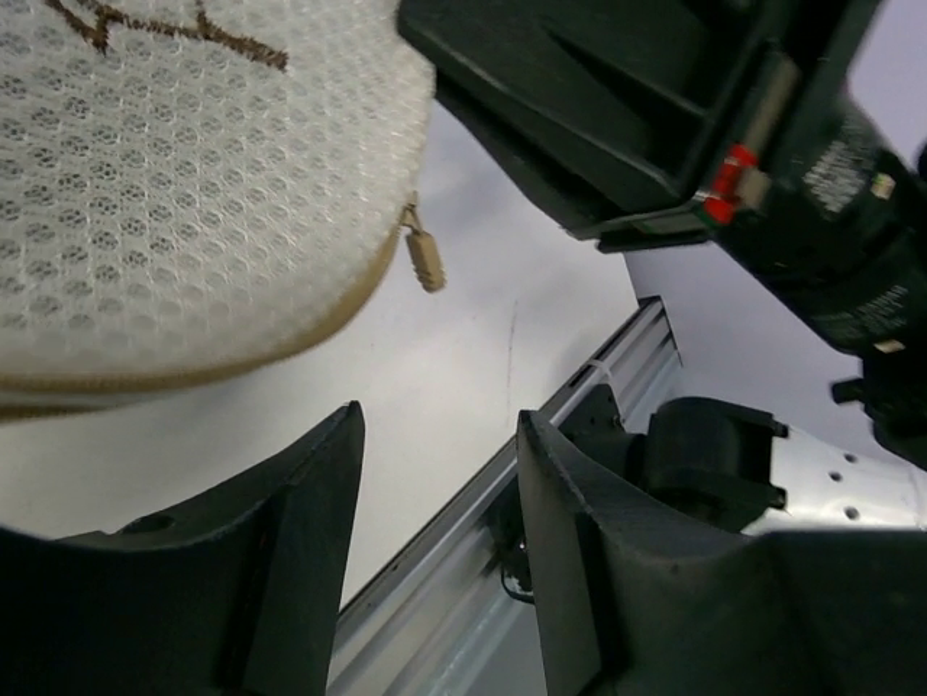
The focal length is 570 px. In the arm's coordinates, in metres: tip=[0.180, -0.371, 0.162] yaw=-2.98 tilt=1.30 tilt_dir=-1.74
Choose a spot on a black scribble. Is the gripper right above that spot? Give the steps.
Black scribble: at (94, 32)
Going straight down, the gripper lands at: (185, 446)
Offset right in the picture ~ -0.095 m
Offset up in the picture ~ 0.041 m
Picture right, in the arm's axes = (cos(yaw), sin(yaw)) = (cos(-2.98), sin(-2.98)) = (-0.987, -0.161)
Picture up, in the arm's axes = (-sin(yaw), cos(yaw)) = (0.161, -0.987)
Move = offset right * picture right + offset up * picture up = -0.095 * (-0.987, -0.161) + 0.041 * (0.161, -0.987) = (0.100, -0.025) m
Goal = tip + move = (0.180, -0.371) + (0.100, -0.025) = (0.280, -0.396) m
Length of the move = sqrt(0.100**2 + (-0.025)**2) = 0.103 m
Lined up (within 0.02 m)? 0.103 >= 0.02, so no
